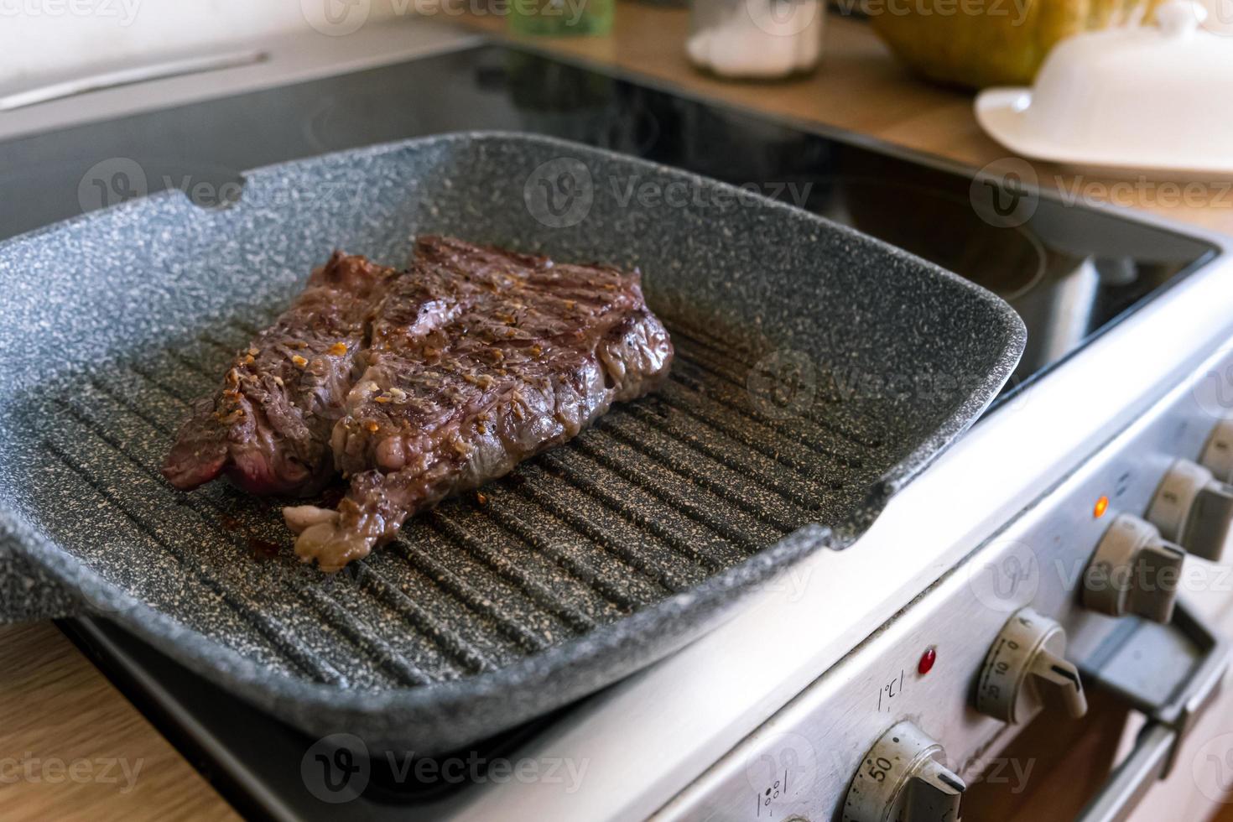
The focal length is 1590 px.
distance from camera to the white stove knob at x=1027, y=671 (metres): 0.56
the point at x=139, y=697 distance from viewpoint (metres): 0.49
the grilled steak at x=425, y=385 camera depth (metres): 0.57
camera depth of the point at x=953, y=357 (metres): 0.60
